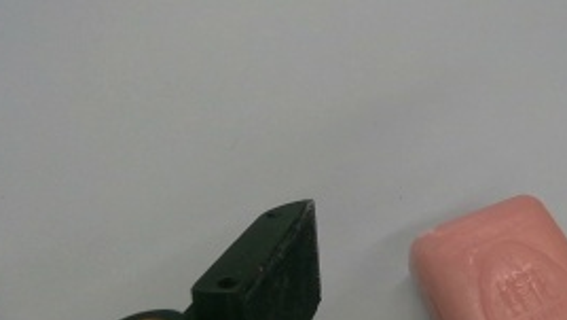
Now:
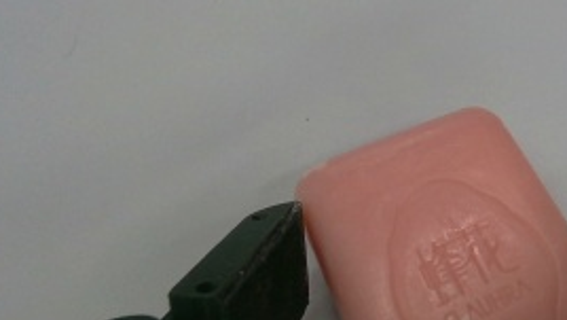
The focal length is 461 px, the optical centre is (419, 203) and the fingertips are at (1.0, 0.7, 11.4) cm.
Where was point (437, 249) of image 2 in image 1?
[509, 283]
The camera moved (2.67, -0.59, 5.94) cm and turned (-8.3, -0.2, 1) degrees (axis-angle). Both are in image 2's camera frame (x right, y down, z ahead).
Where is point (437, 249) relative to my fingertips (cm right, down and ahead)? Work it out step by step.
Match in image 1: (509, 283)
Lens distortion: small
Without the rotation = (509, 283) rotated by (8.3, 0.2, -1) degrees = (510, 214)
Parallax in x = 510 - 437 = 73 px
Pixels from centre = 510 - 419 = 91 px
Depth = (focal length * move right - pixels from centre * move ahead) / parallax = (461 * 2.67 - 91 * 5.94) / 73 = (1230.87 - 540.54) / 73 = 690.33 / 73 = 9.5 cm
Right of the camera = (x - centre x) * depth / focal length = (437 - 419) * 9.5 / 461 = 0.4 cm
Down from the camera = (y - centre y) * depth / focal length = (249 - 203) * 9.5 / 461 = 0.9 cm
Offset = (right, down, depth) - fingertips = (0.4, 0.9, 9.5) - (1.0, 0.7, 11.4) = (-0.6, 0.2, -1.9) cm
If I closed now, would that point be between the fingertips? yes
